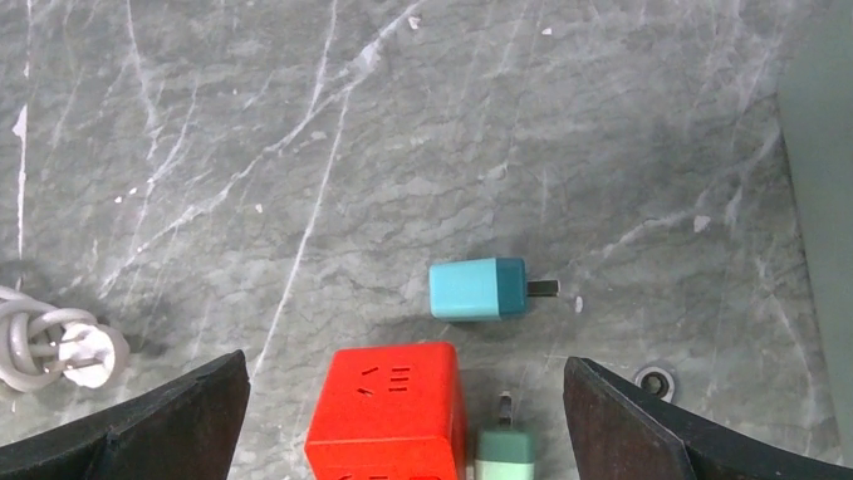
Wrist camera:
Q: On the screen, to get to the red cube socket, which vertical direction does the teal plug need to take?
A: down
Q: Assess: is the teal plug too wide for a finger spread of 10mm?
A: yes
